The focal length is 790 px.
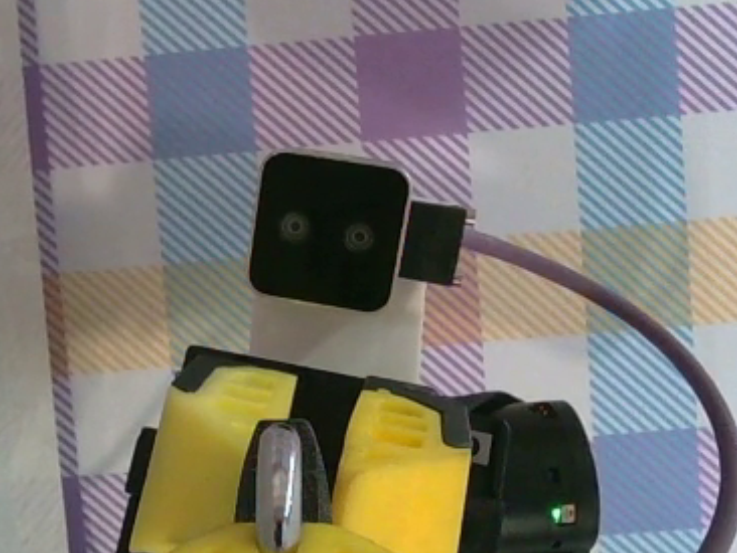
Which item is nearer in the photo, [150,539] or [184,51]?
[150,539]

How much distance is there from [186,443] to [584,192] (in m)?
0.584

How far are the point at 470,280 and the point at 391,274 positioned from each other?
0.467 metres

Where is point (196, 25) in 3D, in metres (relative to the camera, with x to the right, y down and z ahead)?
(-0.144, -0.211, 0.649)

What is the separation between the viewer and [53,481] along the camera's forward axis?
549 millimetres

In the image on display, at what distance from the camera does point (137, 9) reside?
64.3 cm

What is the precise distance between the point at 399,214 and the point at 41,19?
1.771 feet

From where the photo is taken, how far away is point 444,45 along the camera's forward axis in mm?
669

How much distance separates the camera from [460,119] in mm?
673

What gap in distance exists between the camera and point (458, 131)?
67.3 centimetres

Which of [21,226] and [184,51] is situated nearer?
[21,226]

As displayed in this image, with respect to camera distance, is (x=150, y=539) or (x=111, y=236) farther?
(x=111, y=236)

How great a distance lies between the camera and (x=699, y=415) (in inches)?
27.71

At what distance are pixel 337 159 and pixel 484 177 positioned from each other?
1.550 feet

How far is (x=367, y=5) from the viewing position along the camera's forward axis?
661 mm

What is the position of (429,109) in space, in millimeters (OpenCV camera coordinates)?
(50, -139, 670)

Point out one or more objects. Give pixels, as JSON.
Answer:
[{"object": "black padlock", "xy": [250, 483]}]

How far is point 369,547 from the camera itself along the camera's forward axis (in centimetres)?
8.3
